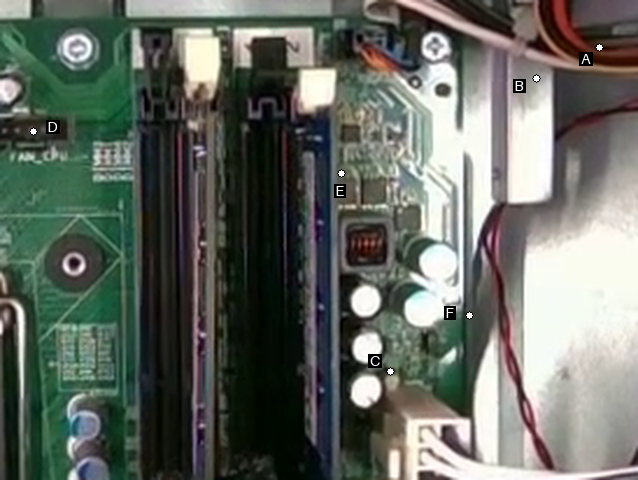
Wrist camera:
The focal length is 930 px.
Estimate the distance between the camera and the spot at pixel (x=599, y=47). 18 cm
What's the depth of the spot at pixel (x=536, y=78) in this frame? 20 cm
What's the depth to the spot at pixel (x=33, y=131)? 18 cm
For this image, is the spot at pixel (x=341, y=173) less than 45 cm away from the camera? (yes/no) yes
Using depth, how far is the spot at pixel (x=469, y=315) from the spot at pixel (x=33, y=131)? 10 cm
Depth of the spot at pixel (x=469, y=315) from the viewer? 21 cm
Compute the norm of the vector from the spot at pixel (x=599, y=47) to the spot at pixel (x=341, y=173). 5 cm
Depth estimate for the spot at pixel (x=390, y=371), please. 20 cm
